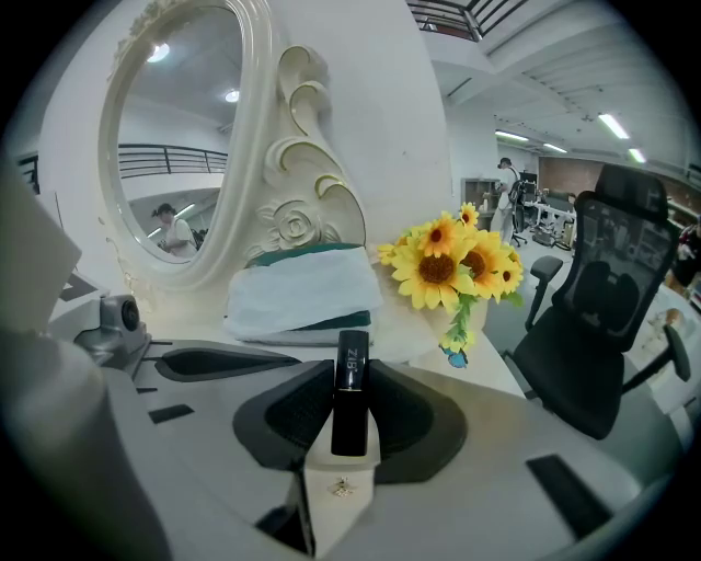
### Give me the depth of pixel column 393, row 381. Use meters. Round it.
0.08 m.

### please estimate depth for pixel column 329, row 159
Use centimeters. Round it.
16 cm.

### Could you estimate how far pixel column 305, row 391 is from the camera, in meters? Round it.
0.07 m.

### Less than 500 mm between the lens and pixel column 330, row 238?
Yes.

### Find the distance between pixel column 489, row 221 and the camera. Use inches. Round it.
97 in.

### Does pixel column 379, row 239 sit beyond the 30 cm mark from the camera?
No.

